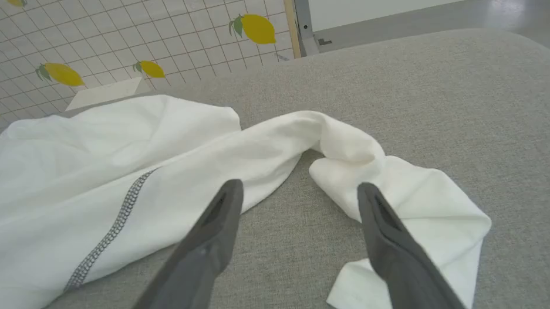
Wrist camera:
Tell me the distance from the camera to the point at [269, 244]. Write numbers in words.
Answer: Nineteen centimetres.
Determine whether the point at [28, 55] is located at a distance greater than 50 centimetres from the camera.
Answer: Yes.
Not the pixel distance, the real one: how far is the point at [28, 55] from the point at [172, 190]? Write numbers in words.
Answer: Ninety-three centimetres.
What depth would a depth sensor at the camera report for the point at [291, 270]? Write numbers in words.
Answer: Seventeen centimetres.
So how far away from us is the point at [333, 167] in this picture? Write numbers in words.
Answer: Twenty centimetres.
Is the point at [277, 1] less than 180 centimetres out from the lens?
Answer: Yes.
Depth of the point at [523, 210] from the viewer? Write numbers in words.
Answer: Eighteen centimetres.
